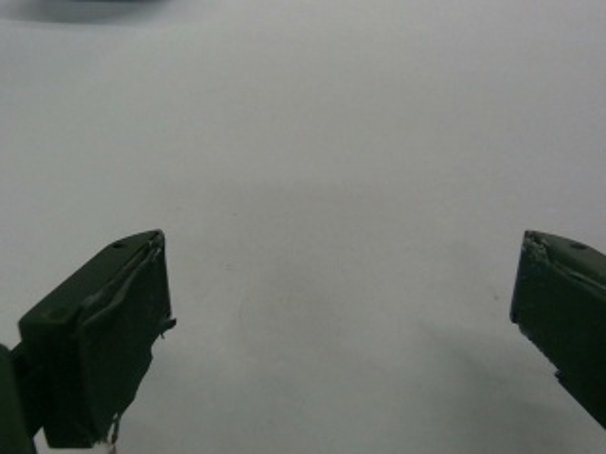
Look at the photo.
From the look of it, the surface at (14, 273) is 14.4 cm from the camera.
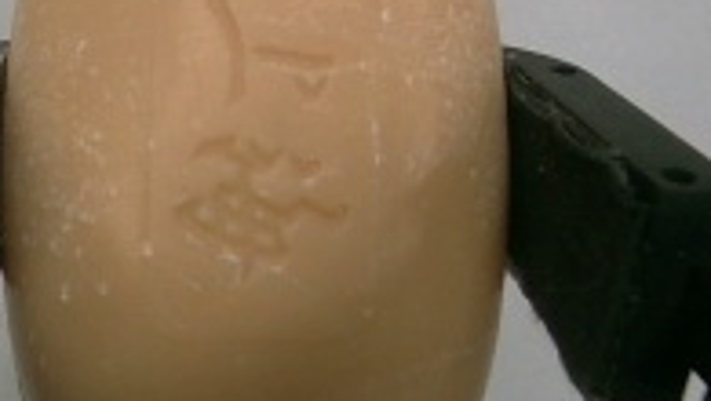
From the look of it, the surface at (647, 377) is 8.6 cm from the camera.
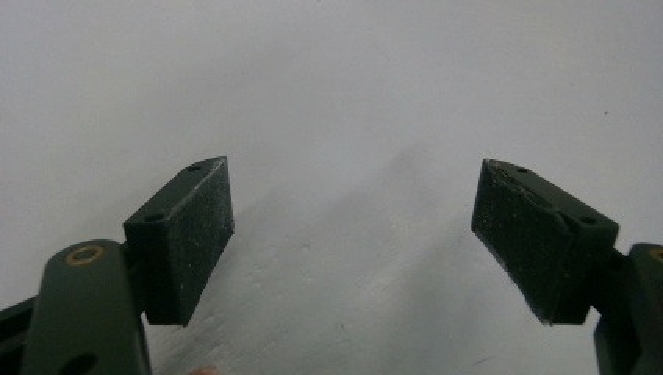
From the look of it, the surface at (645, 235) is 13.8 cm from the camera.
